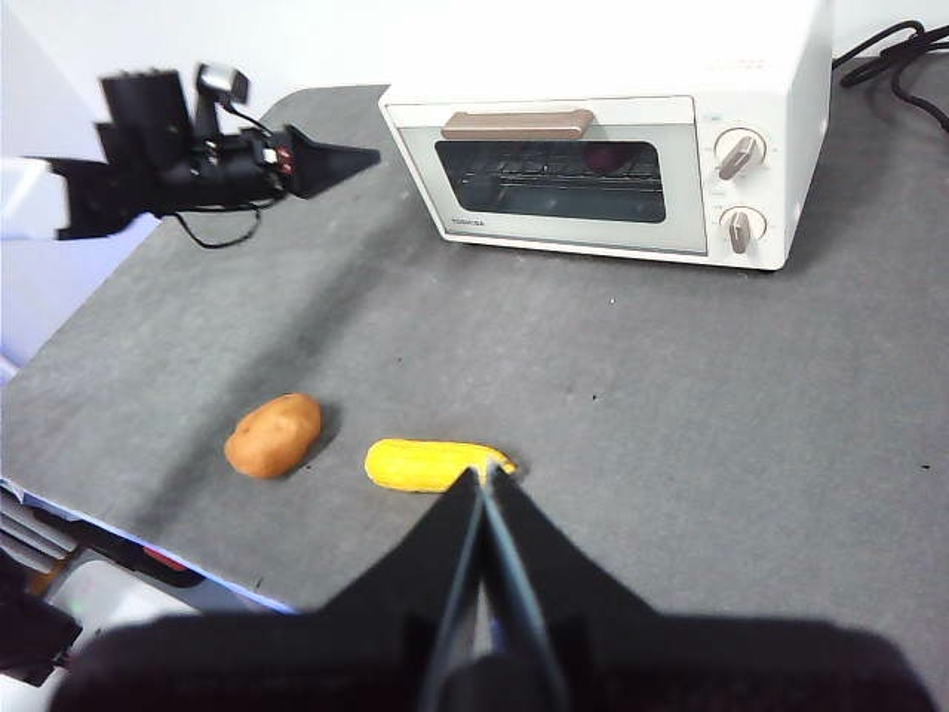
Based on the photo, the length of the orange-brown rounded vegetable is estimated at 9.1 cm.
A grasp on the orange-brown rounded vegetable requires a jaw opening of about 6.4 cm.
